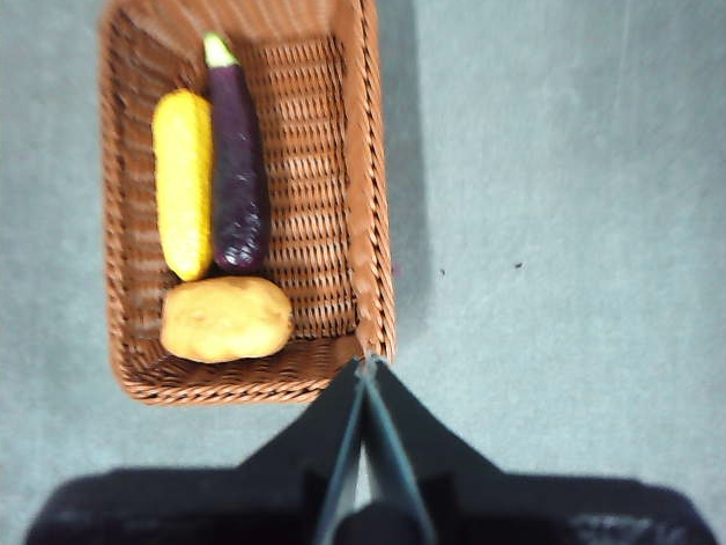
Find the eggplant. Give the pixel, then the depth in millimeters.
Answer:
[235, 167], 348 millimeters

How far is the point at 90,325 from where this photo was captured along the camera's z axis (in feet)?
1.363

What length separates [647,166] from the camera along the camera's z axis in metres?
0.351

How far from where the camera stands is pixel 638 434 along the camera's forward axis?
1.145ft

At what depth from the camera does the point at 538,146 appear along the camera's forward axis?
364 millimetres

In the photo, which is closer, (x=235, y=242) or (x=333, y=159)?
(x=235, y=242)

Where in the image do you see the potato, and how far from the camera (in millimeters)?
[226,318], 325 millimeters

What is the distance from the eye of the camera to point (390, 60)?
1.252 feet

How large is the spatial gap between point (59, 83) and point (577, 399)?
0.464 meters

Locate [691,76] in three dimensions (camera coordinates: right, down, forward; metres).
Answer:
(0.222, -0.132, 0.348)

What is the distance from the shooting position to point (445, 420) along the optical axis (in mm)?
370

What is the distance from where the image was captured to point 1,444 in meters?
0.427

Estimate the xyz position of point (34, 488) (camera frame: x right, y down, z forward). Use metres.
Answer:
(-0.262, 0.173, 0.421)

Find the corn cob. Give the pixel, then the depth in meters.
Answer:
(185, 184), 0.344 meters

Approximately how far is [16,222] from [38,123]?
3.25 inches

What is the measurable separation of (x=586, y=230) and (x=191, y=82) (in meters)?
0.306

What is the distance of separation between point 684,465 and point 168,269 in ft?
1.225

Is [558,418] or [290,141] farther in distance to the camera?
[290,141]

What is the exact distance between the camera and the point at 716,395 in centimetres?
34.2

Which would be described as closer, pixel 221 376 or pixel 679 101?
pixel 221 376
